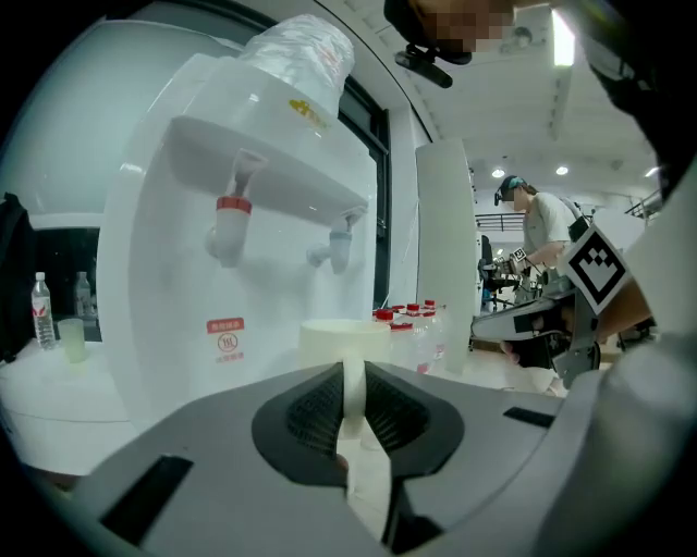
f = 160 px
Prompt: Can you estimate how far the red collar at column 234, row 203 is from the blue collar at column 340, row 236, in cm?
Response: 10.2 centimeters

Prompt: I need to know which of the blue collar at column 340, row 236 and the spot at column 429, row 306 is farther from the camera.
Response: The spot at column 429, row 306

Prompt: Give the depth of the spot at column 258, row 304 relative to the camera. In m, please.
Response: 0.147 meters

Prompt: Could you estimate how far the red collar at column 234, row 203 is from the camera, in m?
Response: 0.089 meters

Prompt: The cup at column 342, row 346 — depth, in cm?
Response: 10.3 centimeters

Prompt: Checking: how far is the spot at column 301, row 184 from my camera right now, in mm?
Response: 168 millimeters

